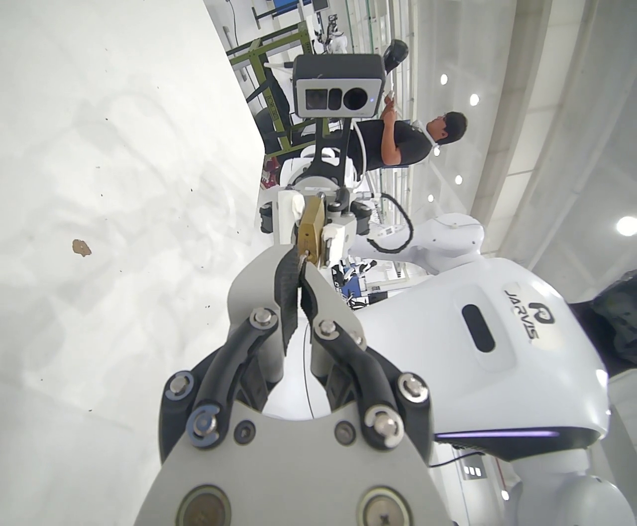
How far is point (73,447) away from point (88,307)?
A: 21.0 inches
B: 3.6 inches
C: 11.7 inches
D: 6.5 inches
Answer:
B
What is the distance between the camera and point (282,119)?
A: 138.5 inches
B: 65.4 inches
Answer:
B
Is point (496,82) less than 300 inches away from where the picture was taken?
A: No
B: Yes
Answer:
B
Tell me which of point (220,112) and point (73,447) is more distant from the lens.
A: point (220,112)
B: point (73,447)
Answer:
A
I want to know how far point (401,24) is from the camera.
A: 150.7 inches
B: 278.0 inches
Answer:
A
